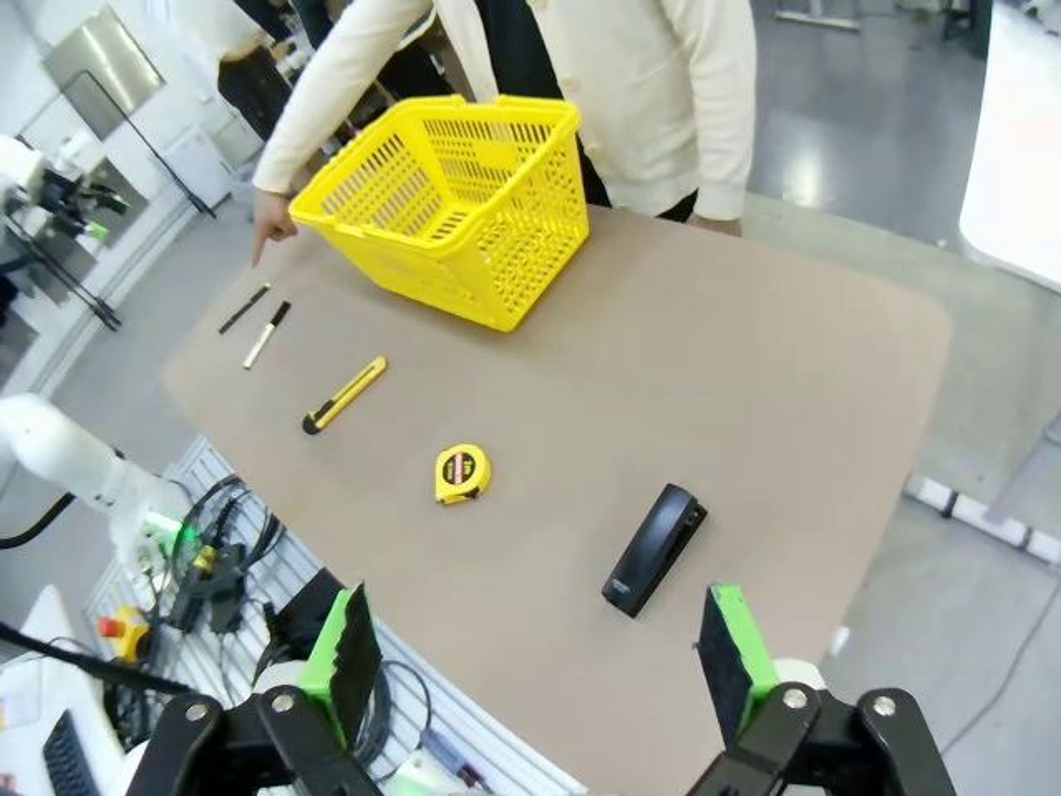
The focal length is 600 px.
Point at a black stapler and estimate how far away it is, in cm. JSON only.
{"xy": [675, 514], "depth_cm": 48.9}
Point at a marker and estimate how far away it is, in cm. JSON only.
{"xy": [271, 327], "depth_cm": 94.4}
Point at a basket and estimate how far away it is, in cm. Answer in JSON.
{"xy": [455, 199], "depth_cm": 91.1}
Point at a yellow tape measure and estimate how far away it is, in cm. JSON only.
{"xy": [461, 468], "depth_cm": 63.3}
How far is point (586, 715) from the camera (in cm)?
47.2
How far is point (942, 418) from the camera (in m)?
1.349
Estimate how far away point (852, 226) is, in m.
1.780
